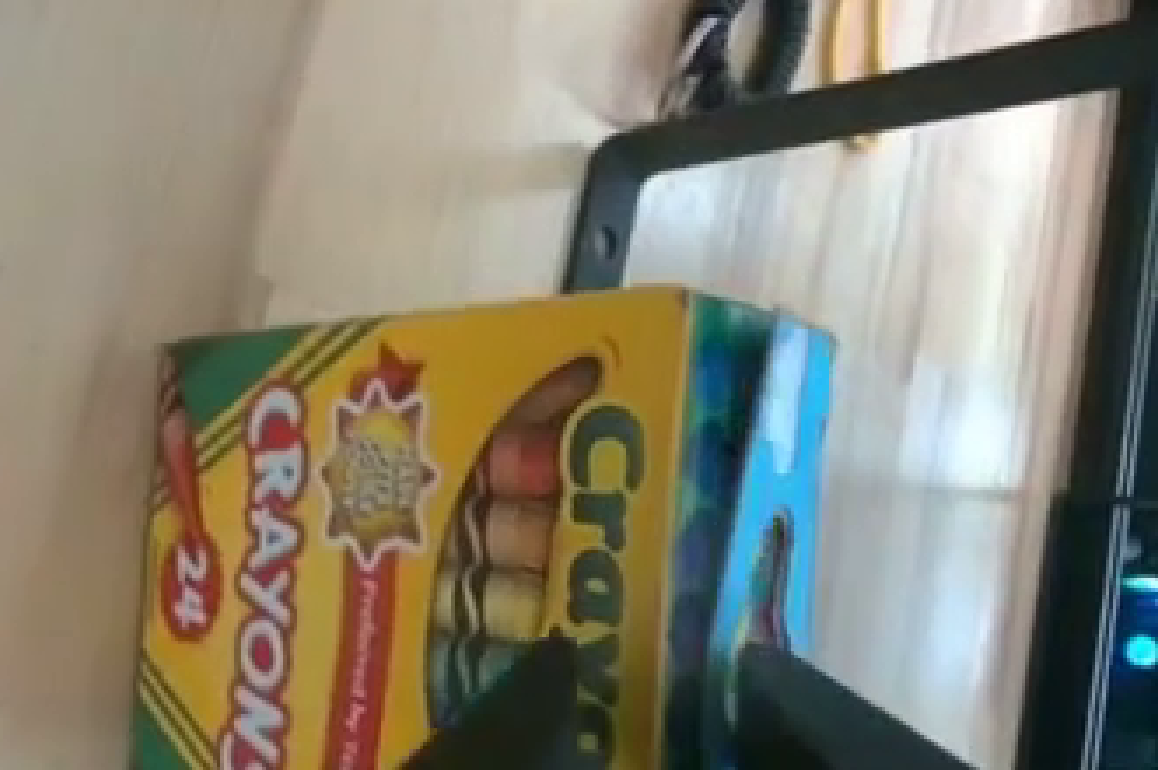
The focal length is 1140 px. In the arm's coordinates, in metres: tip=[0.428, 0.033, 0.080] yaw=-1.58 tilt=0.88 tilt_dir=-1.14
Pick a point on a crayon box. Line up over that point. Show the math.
Crayon box: at (449, 484)
Where the gripper would land: (187, 602)
Error right in the image ~ -0.007 m (measured in the arm's xy plane; from this camera angle, the point appears right of the landing spot)
Error up in the image ~ 0.019 m
Image right, in the arm's axes = (cos(yaw), sin(yaw)) = (cos(-1.58), sin(-1.58)) = (-0.009, -1.000)
Image up, in the arm's axes = (-sin(yaw), cos(yaw)) = (1.000, -0.009)
Move = error right * image right + error up * image up = -0.007 * (-0.009, -1.000) + 0.019 * (1.000, -0.009) = (0.019, 0.007) m
Goal = tip + move = (0.428, 0.033) + (0.019, 0.007) = (0.447, 0.040) m
Length of the move = sqrt(0.019**2 + 0.007**2) = 0.02025 m
Lined up to begin with (within 0.02 m)? 0.02025 >= 0.02, so no
